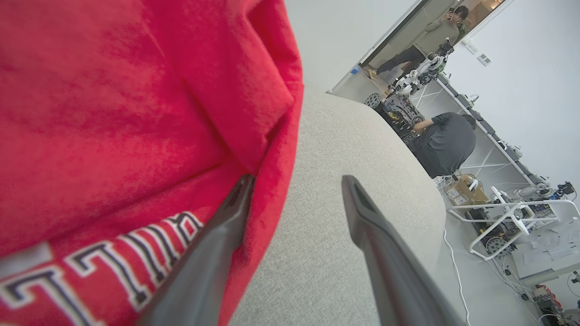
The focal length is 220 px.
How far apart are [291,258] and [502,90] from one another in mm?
3636

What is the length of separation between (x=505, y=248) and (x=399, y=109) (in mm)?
1668

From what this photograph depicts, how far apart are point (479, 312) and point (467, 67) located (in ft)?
9.349

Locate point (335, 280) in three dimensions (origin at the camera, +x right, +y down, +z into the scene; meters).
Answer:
(0.045, 0.116, 0.215)

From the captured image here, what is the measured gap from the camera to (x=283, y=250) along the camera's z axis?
0.197m

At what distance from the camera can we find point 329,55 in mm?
845

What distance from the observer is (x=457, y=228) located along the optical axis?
1.984 metres

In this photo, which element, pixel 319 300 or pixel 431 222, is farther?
pixel 431 222

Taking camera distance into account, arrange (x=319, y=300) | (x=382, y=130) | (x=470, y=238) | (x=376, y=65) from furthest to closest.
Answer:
(x=376, y=65) → (x=470, y=238) → (x=382, y=130) → (x=319, y=300)

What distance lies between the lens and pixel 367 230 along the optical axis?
0.260ft

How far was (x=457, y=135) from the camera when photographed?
1.774 m

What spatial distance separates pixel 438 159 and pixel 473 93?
1.763m

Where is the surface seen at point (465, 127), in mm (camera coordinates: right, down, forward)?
(1426, -284, 1764)

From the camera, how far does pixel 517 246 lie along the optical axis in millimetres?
2307

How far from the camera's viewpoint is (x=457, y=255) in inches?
64.41

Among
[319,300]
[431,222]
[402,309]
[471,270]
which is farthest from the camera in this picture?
[471,270]

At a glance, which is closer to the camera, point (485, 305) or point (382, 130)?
point (382, 130)

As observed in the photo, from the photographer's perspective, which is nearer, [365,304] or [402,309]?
[402,309]

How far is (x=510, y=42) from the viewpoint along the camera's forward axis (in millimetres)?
2460

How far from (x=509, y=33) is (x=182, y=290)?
384.4 cm

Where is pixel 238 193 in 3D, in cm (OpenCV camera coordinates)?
(-2.1, 1.3, 9.1)

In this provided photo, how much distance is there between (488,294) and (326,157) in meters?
2.126

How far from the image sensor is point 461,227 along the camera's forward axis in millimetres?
2059
